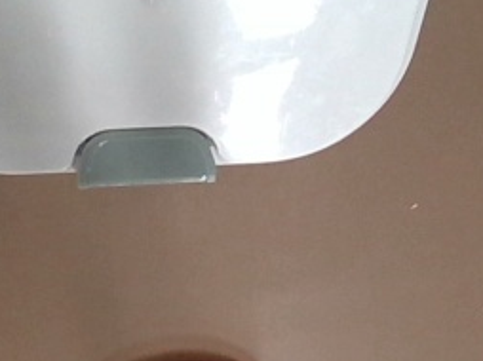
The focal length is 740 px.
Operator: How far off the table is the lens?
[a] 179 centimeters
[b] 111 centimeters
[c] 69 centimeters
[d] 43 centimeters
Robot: [d] 43 centimeters
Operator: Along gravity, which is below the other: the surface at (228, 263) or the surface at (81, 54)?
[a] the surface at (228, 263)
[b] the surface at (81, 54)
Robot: [a] the surface at (228, 263)
